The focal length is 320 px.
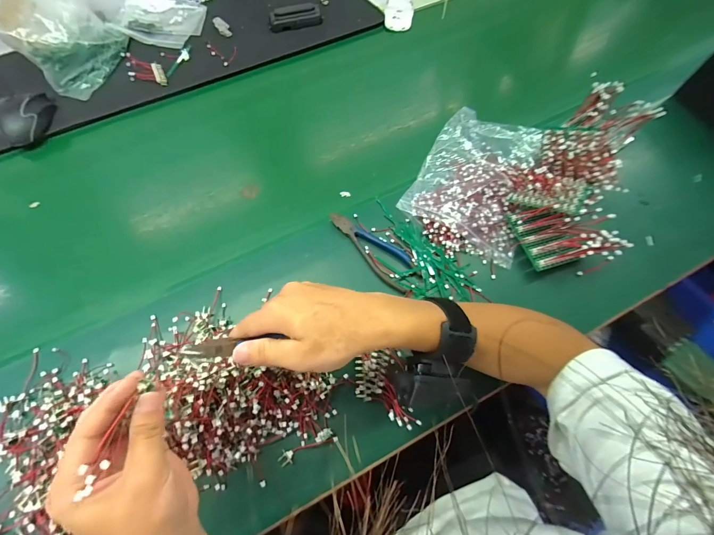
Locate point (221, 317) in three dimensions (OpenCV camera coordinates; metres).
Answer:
(-0.172, 0.064, 0.410)

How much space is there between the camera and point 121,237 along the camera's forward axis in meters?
0.92

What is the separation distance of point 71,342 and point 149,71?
51.8 cm

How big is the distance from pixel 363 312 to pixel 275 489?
0.23 metres

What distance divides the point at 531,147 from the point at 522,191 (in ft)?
0.38

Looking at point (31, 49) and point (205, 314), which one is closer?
point (205, 314)

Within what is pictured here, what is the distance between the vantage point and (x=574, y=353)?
308 millimetres

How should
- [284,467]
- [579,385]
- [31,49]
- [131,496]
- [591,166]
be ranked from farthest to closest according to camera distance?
[31,49] → [591,166] → [284,467] → [579,385] → [131,496]

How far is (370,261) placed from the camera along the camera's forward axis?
434 millimetres

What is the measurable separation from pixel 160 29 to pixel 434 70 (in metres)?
0.59

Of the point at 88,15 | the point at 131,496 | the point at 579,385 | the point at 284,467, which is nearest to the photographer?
the point at 131,496

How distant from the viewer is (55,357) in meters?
0.39

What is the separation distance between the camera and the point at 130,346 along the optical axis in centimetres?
41.3

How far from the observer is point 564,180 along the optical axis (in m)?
0.45

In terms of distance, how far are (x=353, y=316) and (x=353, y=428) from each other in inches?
6.93

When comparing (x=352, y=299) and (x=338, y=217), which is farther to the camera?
(x=338, y=217)

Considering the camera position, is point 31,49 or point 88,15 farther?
point 88,15

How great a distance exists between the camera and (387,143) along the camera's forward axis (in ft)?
2.00

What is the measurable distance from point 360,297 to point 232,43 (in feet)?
2.19

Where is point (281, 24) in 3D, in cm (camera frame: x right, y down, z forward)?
(-15.6, -50.4, 67.0)

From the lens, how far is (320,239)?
0.45 metres

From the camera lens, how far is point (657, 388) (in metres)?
0.27

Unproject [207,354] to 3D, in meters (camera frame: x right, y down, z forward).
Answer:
(-0.120, 0.070, 0.260)
